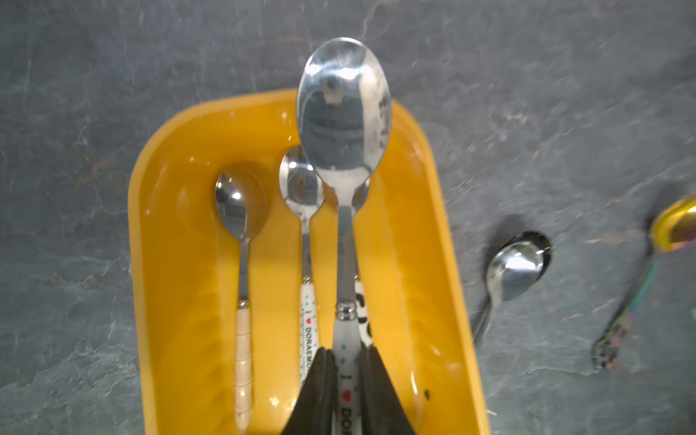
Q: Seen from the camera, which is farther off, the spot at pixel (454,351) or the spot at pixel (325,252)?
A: spot at pixel (325,252)
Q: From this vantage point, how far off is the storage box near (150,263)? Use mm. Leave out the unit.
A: 132
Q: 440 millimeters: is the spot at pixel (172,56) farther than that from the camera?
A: no
